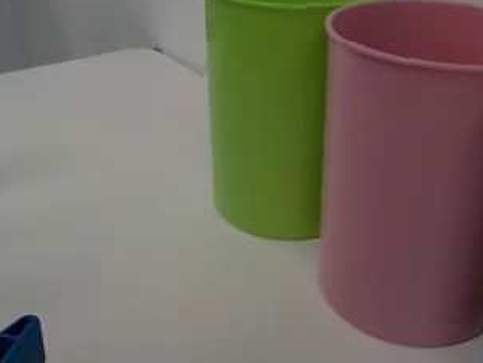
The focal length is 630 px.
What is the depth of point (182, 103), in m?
0.881
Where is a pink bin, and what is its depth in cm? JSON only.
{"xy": [426, 132], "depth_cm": 39.3}
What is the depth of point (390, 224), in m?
0.432
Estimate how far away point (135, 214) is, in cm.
62.5
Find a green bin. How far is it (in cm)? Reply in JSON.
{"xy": [265, 45], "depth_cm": 50.5}
